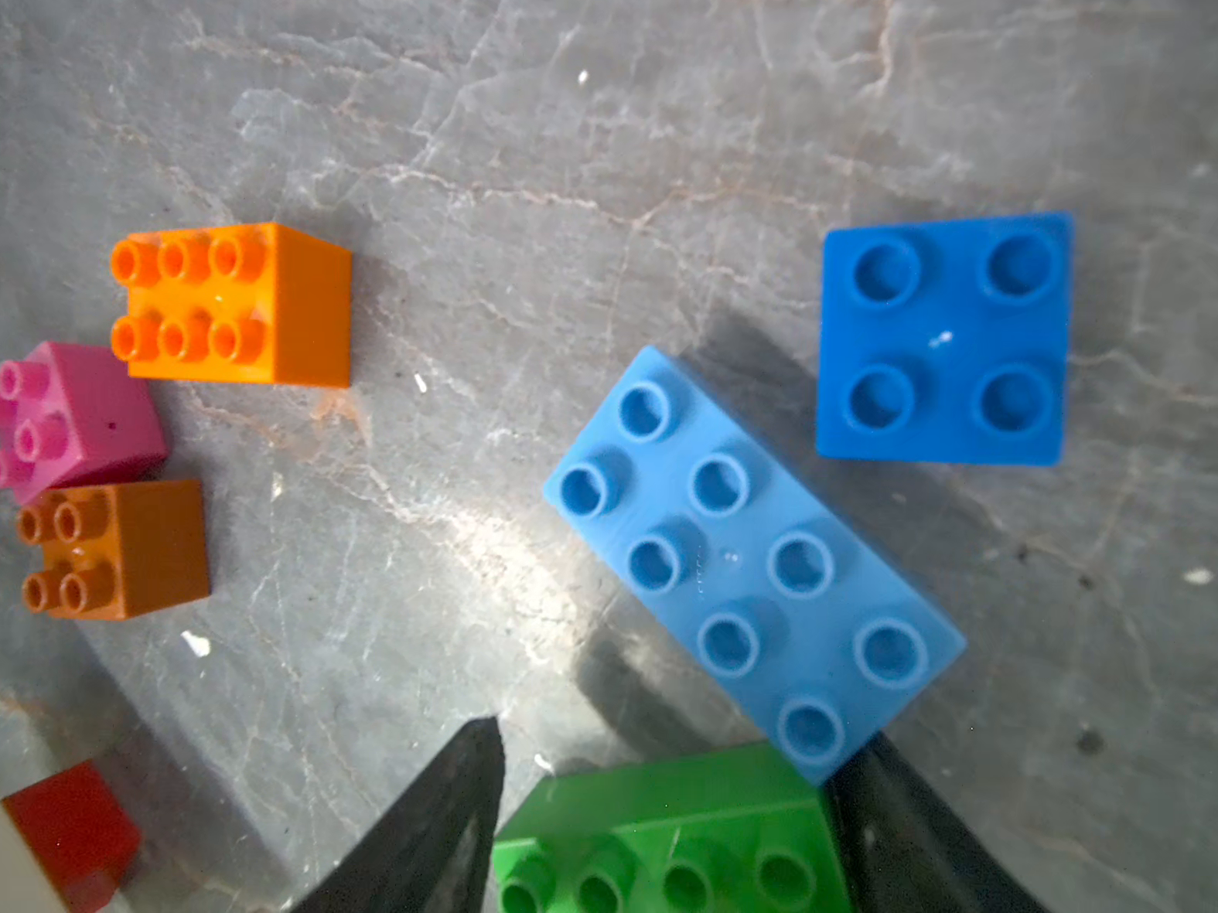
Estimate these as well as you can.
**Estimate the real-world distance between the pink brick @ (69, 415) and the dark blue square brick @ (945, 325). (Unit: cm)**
Estimated: 20.0 centimeters.

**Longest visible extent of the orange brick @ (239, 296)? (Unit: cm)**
Probably 5.1 centimeters.

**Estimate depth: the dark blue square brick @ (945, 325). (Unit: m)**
It's about 0.071 meters away.

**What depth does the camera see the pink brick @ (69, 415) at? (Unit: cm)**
It's about 13.3 centimeters away.

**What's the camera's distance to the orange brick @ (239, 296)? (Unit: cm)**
Close to 11.3 centimeters.

